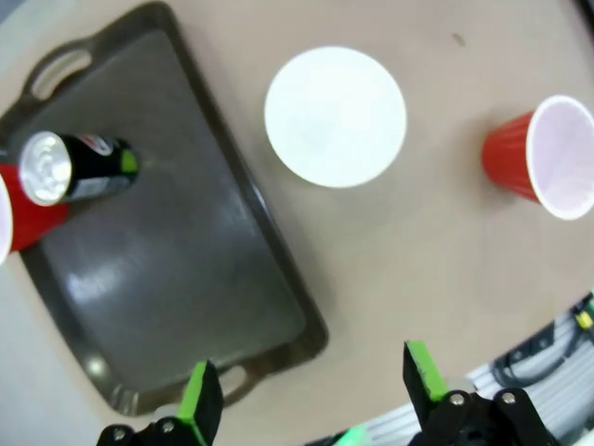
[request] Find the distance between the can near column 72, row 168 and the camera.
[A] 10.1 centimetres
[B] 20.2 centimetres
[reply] B
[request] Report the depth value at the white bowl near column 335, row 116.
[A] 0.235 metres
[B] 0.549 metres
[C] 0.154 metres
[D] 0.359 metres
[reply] A
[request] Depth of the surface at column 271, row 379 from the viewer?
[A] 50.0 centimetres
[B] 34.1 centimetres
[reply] B
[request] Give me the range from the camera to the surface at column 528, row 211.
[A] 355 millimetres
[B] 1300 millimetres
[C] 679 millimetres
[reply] A
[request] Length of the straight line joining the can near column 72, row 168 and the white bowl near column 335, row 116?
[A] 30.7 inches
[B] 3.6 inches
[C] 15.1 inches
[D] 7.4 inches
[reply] D
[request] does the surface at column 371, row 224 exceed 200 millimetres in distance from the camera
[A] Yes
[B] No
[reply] A
